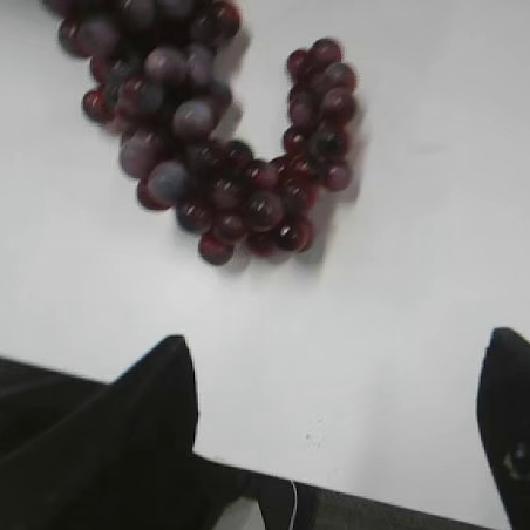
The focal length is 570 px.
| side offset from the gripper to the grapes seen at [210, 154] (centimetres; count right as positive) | -5.6 |
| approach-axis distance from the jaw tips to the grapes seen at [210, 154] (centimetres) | 15.7 |
